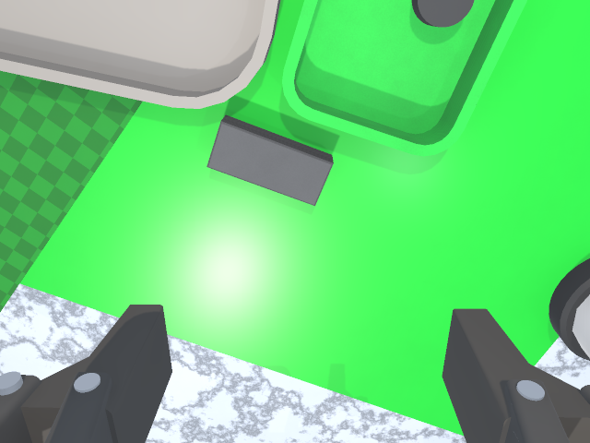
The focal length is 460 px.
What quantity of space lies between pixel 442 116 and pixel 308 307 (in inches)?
6.80

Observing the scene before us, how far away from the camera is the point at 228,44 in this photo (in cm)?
27.9

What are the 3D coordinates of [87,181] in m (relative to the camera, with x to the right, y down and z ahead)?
(-0.145, -0.028, 0.322)

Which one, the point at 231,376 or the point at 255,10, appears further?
the point at 231,376

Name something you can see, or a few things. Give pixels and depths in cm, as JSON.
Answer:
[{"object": "block", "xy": [269, 161], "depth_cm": 29.1}]

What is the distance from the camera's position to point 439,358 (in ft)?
1.25

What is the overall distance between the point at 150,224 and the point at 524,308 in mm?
291

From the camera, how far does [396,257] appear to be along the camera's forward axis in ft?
1.12

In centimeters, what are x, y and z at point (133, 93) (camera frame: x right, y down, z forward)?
(-9.6, -7.6, 27.4)

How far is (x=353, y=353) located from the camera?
380 mm

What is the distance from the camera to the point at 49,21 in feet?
0.91

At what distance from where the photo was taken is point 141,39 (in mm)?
279

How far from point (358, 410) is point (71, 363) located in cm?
97.2

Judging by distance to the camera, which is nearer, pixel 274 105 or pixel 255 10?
pixel 255 10

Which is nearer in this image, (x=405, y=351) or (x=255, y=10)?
(x=255, y=10)

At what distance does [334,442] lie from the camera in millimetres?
1646

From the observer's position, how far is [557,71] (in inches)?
11.17

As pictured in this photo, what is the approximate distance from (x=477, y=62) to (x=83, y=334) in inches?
59.31
